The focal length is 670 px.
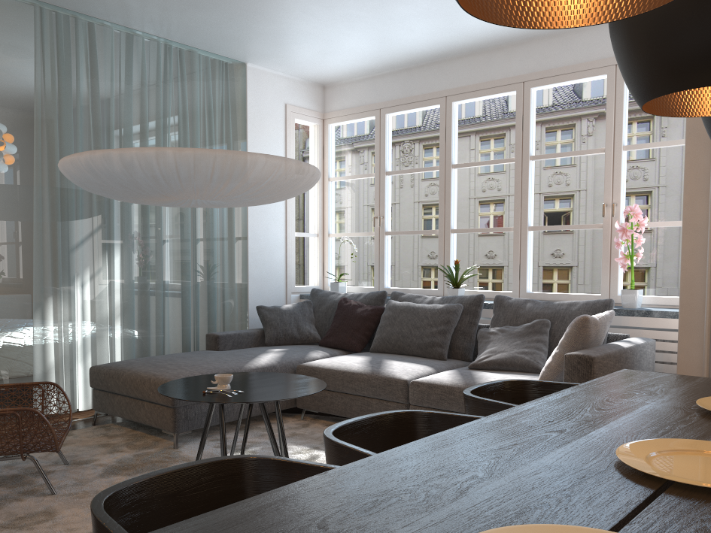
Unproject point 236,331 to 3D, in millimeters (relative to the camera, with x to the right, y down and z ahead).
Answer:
(-940, 519, 5239)

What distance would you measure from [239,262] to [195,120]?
1.20 m

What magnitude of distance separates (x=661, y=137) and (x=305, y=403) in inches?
2256

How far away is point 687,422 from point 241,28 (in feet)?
13.7

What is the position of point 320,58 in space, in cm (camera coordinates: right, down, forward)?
(-29, -171, 561)

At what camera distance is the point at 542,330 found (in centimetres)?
418

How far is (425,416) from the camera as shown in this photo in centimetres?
189

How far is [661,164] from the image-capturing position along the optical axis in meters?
54.7

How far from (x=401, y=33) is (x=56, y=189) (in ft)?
8.77

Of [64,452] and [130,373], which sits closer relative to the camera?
[64,452]

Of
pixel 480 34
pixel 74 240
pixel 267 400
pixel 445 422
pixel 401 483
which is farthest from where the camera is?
pixel 480 34

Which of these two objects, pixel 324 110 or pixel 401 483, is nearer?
pixel 401 483

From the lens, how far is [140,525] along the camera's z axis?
1262 mm

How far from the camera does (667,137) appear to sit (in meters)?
54.4

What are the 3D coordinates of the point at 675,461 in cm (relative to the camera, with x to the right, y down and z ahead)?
(68, 41, 138)

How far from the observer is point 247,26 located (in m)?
4.89

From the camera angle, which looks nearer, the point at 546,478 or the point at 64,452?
the point at 546,478

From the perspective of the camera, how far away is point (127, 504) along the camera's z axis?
124 cm

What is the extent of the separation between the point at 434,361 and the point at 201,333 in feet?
6.56

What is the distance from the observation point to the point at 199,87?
17.7 feet

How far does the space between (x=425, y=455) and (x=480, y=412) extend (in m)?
0.71

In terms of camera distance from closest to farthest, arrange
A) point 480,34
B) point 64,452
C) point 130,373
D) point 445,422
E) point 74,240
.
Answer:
point 445,422, point 64,452, point 130,373, point 74,240, point 480,34

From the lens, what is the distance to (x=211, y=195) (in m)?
3.57
